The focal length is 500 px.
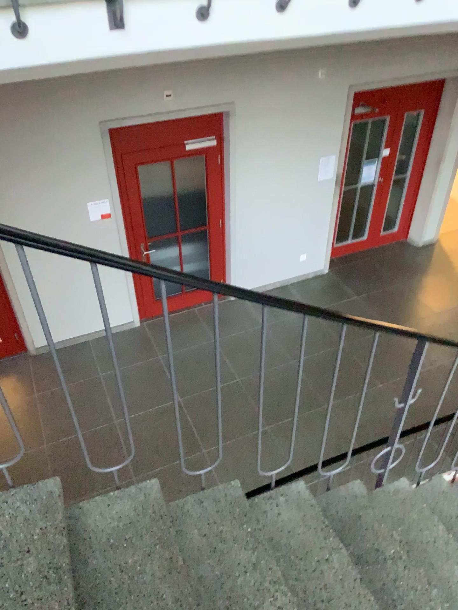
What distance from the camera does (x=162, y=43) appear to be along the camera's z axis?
1617mm

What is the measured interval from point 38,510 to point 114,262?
33.2 inches

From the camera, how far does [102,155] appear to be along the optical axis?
15.9 feet

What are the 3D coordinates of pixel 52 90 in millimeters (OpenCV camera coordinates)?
(-1515, -1797, 4348)

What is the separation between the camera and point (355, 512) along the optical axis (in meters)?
2.12

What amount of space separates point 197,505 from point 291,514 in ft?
1.28

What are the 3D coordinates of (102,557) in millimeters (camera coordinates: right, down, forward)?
(-367, 759, 1474)

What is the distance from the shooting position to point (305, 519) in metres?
1.95

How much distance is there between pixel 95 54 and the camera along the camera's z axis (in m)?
1.58

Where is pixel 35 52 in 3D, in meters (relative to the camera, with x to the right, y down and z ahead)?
(-0.57, -0.73, 1.50)

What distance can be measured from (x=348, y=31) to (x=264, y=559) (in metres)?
1.85

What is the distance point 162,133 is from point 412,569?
4.22 metres

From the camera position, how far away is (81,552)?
4.89 ft

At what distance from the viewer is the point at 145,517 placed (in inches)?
62.8

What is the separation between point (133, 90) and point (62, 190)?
1.16 meters

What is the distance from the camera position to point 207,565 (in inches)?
62.4

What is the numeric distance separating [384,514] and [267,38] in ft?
6.43

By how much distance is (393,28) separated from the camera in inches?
74.3
